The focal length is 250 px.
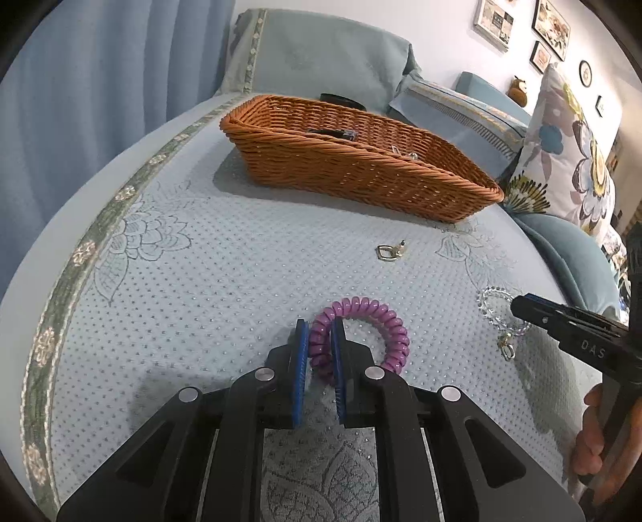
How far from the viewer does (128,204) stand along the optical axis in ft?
0.575

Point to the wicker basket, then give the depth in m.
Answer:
(361, 169), 0.193 m

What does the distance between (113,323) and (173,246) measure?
6.9 cm

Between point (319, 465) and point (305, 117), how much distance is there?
364mm

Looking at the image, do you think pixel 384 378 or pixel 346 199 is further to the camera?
pixel 346 199

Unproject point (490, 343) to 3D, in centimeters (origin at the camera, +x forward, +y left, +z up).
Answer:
(14.4, -12.6, -5.8)

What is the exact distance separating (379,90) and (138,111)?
95.1 centimetres

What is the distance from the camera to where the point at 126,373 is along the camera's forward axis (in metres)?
0.087

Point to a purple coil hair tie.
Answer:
(363, 335)

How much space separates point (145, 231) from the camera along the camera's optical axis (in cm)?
15.6

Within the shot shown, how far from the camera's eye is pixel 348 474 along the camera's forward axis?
0.265 feet

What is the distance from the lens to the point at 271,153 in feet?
0.588

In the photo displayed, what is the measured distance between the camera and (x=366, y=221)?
212mm

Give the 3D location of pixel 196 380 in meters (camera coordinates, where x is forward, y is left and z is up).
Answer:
(0.097, 0.059, -0.055)

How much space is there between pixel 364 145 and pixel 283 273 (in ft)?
0.373

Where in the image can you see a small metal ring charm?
[388,251]

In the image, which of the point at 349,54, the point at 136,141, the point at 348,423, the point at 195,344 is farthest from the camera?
the point at 349,54

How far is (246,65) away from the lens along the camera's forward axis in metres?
0.743

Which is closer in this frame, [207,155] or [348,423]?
[348,423]

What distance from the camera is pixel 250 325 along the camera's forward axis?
0.125 m
